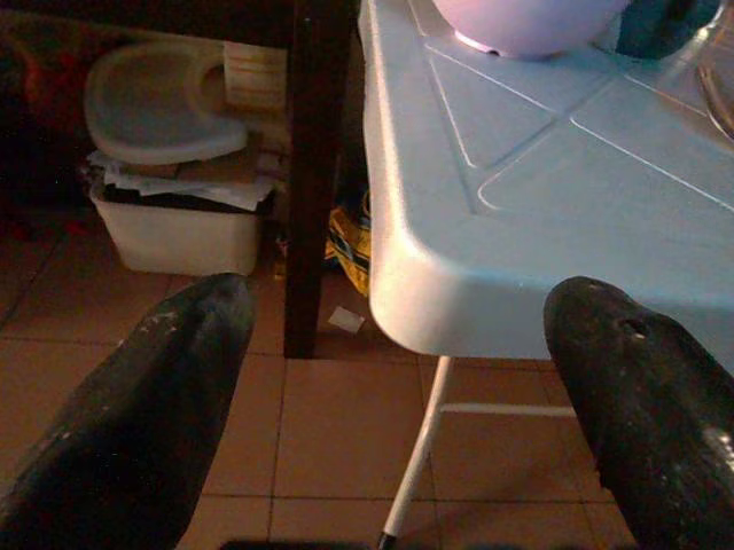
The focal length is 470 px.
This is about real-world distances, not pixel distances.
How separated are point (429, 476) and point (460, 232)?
2.429ft

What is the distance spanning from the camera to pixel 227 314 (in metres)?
0.09

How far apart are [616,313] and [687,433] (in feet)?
0.08

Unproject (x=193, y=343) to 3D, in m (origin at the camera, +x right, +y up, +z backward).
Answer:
(-0.027, -0.011, -0.072)

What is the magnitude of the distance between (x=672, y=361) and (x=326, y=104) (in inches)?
20.39

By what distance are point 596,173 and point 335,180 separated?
0.45 m

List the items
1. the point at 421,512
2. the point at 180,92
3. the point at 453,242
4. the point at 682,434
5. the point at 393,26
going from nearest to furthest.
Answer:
the point at 682,434
the point at 453,242
the point at 393,26
the point at 421,512
the point at 180,92

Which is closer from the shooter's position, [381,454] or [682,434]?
[682,434]

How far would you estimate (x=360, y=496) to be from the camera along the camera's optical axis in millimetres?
771

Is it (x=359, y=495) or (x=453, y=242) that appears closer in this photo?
(x=453, y=242)

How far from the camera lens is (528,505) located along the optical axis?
0.81 m

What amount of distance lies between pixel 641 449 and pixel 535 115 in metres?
0.21

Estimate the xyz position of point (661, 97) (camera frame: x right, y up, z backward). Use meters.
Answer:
(0.183, 0.112, -0.295)

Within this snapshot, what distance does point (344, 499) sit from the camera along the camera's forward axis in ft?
2.51

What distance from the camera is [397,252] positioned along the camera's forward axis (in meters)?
0.16

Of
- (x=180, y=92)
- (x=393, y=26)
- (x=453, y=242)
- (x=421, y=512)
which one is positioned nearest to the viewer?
(x=453, y=242)

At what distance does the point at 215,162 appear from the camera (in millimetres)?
879

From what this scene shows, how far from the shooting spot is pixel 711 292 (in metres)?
0.16

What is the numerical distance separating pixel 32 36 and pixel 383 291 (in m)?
1.05

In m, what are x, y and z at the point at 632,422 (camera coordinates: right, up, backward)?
(0.039, -0.022, -0.070)

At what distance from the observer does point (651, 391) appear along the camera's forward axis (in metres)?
0.07

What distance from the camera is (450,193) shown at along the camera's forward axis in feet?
0.58
